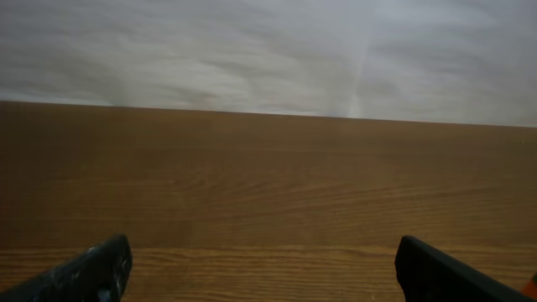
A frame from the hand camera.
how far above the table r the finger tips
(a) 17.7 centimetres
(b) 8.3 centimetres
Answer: a
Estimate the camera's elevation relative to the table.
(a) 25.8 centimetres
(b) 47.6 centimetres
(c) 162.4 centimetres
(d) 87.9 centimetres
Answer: a
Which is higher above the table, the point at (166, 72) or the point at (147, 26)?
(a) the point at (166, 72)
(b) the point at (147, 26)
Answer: b
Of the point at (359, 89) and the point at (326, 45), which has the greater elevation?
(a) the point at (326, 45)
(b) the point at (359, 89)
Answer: a
